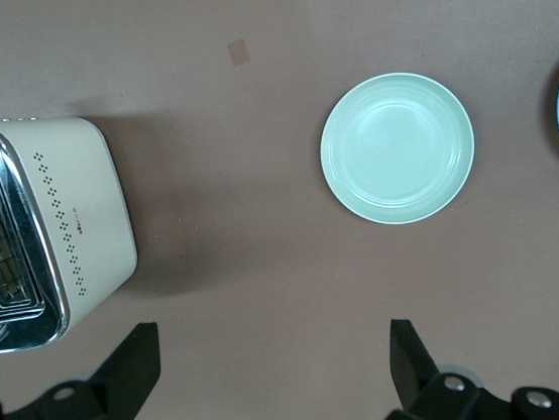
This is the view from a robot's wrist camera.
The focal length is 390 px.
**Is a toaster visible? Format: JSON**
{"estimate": true}

